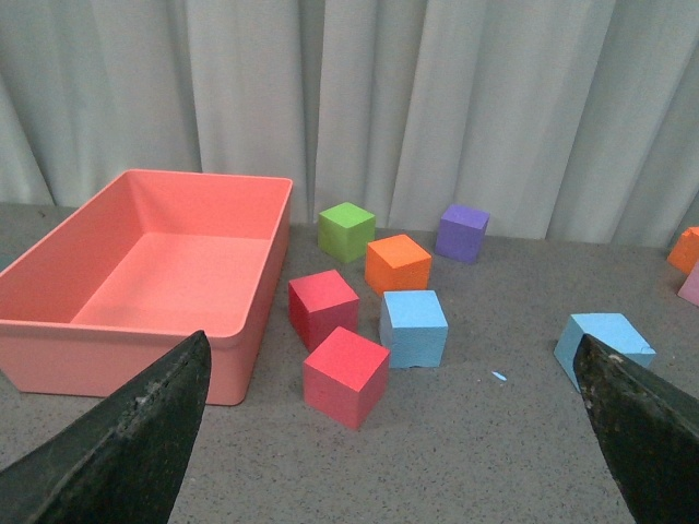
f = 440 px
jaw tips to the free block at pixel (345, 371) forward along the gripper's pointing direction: 21.4 cm.
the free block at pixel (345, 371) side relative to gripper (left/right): Left.
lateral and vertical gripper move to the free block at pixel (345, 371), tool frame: Left by 1.1 cm; down by 20.5 cm.
